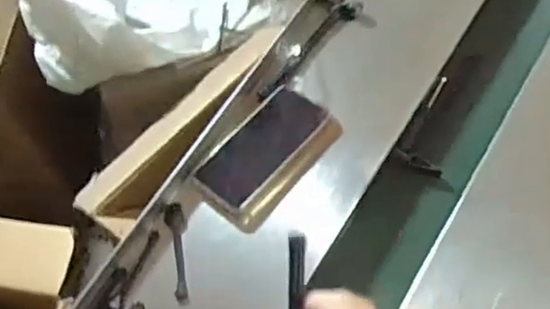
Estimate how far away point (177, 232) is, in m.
0.65
